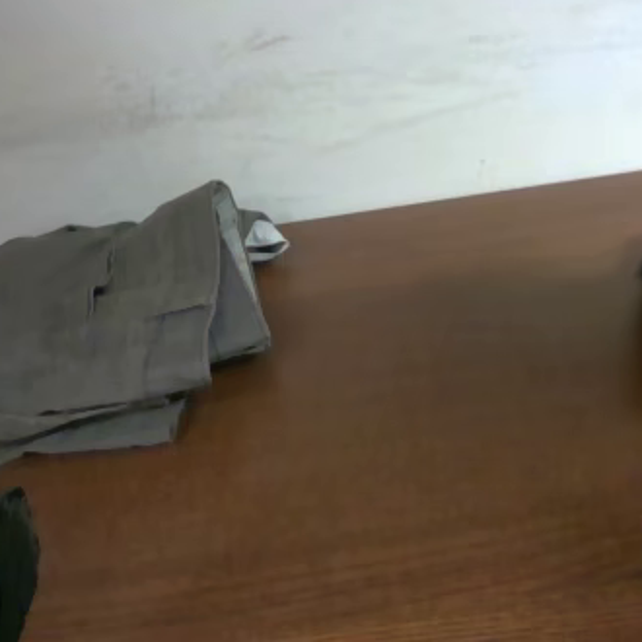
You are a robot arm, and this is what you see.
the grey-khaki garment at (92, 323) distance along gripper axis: 30 centimetres.
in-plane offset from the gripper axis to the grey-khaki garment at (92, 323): 17 centimetres to the left, 13 centimetres down.
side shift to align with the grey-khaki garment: 17 centimetres to the left.
